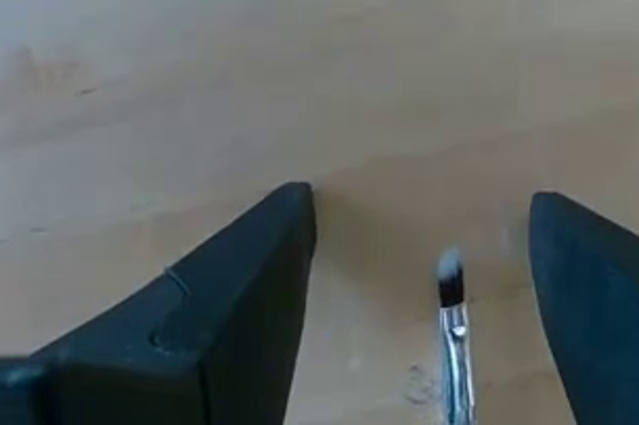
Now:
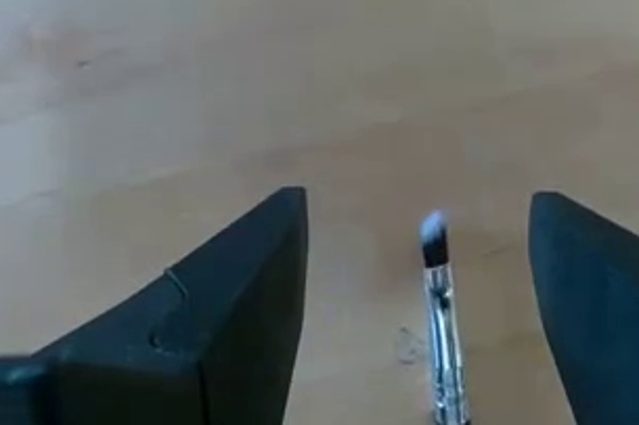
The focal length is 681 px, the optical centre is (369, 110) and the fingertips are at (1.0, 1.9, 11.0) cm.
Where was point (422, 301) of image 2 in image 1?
[436, 340]
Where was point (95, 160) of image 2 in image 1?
[92, 193]
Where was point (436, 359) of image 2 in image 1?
[448, 398]
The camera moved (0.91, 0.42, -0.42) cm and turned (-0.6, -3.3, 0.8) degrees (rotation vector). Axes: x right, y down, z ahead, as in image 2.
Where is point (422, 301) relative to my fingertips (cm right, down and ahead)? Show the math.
Match in image 1: (436, 340)
Lens distortion: small
With the camera's turn undone = (436, 340) rotated by (0.6, 3.3, -0.8) degrees = (479, 333)
Disparity in x = 479 - 422 = 57 px
Pixels from centre = 479 - 369 = 110 px
Depth = (focal length × move right - pixels from centre × move ahead) / disparity = (681 × 0.91 - 110 × (-0.42)) / 57 = (619.71 - (-46.2)) / 57 = 665.91 / 57 = 11.7 cm
Right of the camera = (x - centre x) × depth / focal length = (422 - 369) × 11.7 / 681 = 0.9 cm
Down from the camera = (y - centre y) × depth / focal length = (301 - 110) × 11.7 / 681 = 3.3 cm
Offset = (right, down, depth) - fingertips = (0.9, 3.3, 11.7) - (1.0, 1.9, 11.0) = (-0.1, 1.4, 0.7) cm
Between the fingers? maybe
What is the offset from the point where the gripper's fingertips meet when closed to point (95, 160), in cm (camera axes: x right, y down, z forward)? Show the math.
Match in image 1: (92, 193)
Lens distortion: small
With the camera's turn undone = (92, 193) rotated by (0.6, 3.3, -0.8) degrees = (138, 188)
Disparity in x = 138 - 95 = 43 px
Pixels from centre = 138 - 369 = -231 px
Depth = (focal length × move right - pixels from centre × move ahead) / disparity = (681 × 0.91 - (-231) × (-0.42)) / 43 = (619.71 - 97.02) / 43 = 522.69 / 43 = 12.2 cm
Right of the camera = (x - centre x) × depth / focal length = (95 - 369) × 12.2 / 681 = -4.9 cm
Down from the camera = (y - centre y) × depth / focal length = (160 - 110) × 12.2 / 681 = 0.9 cm
Offset = (right, down, depth) - fingertips = (-4.9, 0.9, 12.2) - (1.0, 1.9, 11.0) = (-5.9, -1.0, 1.2) cm
Between the fingers? no
